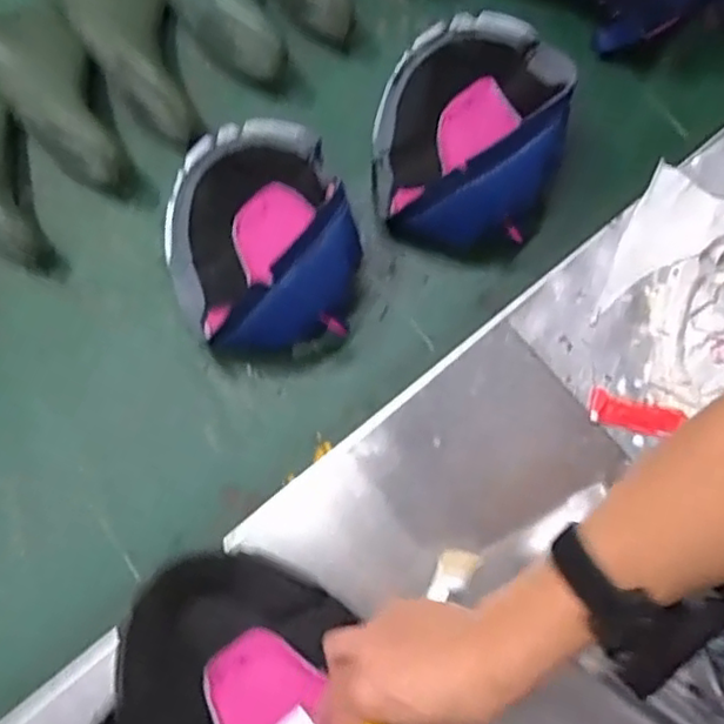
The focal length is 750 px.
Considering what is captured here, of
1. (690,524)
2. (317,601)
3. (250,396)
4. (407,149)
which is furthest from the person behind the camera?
(407,149)

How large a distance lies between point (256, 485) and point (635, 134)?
0.509m

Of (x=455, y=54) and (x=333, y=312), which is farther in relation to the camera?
(x=455, y=54)

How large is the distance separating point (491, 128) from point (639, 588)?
0.400 meters

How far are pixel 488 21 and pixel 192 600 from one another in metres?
0.525

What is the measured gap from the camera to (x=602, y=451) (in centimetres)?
60.8

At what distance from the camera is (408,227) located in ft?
2.148

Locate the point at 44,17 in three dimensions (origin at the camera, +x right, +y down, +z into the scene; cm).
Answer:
(-29.8, -32.4, 67.6)

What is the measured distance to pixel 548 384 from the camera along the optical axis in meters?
0.618

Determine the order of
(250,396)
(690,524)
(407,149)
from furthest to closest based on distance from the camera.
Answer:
(407,149), (250,396), (690,524)

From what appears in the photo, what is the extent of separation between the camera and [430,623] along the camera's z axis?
17.22 inches

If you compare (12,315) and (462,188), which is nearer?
(462,188)

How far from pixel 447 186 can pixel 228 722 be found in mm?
421

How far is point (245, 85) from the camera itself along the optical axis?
69.0cm

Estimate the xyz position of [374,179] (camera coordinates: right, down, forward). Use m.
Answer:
(0.011, -0.166, 0.669)

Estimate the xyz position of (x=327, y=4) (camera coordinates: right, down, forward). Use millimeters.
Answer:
(-31, -319, 651)

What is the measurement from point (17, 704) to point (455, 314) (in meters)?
0.465

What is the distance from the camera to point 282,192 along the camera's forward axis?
623mm

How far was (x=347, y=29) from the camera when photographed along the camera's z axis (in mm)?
670

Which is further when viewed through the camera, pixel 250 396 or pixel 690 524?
pixel 250 396

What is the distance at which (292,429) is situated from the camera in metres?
0.631

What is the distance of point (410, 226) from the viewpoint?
0.654 m

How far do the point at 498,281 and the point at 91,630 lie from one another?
1.455ft
